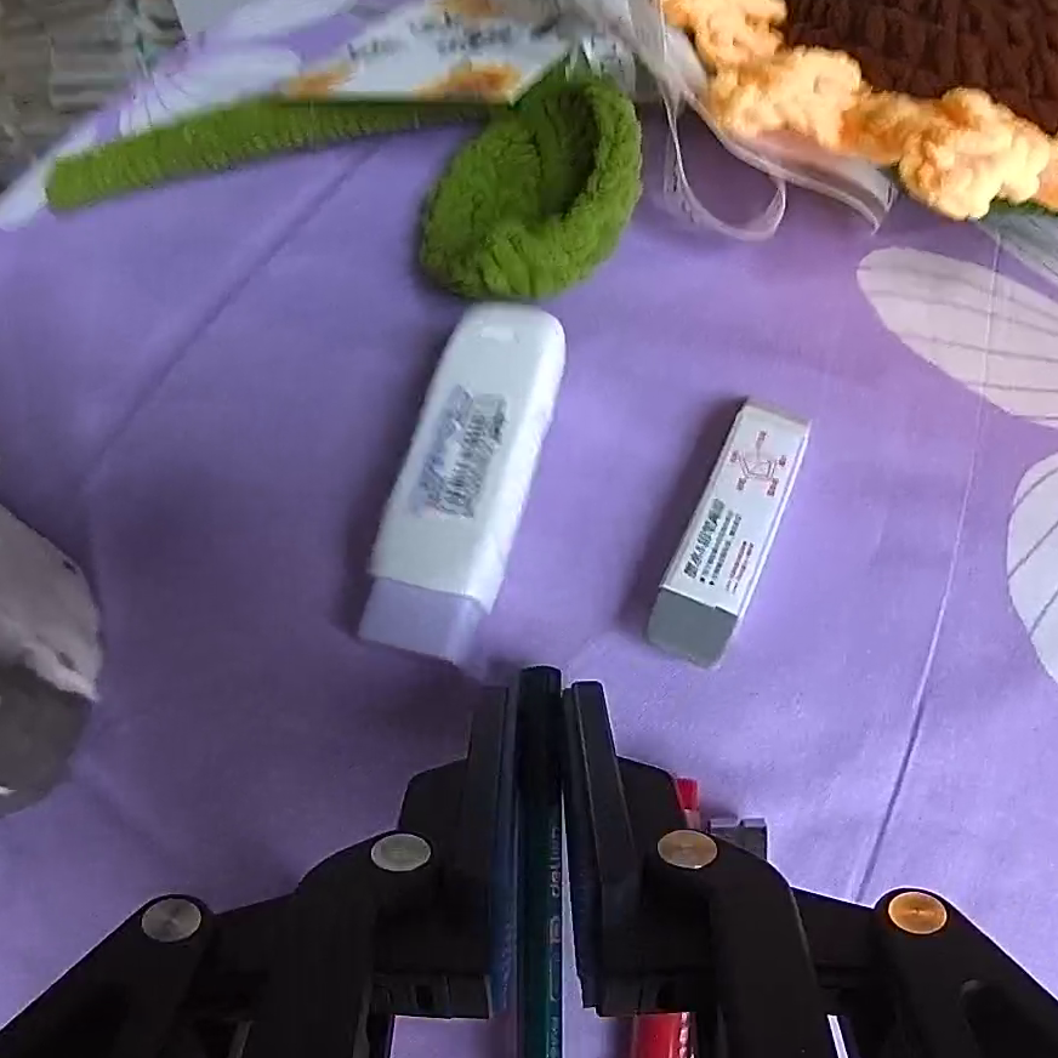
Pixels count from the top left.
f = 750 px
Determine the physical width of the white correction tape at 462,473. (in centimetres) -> 2.5 cm
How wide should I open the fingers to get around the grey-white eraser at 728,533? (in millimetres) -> 16 mm
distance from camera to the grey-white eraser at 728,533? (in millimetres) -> 139 mm
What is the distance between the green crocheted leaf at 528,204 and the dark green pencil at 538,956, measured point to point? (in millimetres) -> 170 mm
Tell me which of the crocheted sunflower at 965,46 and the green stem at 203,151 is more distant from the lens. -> the green stem
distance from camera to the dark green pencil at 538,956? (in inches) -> 4.1 in
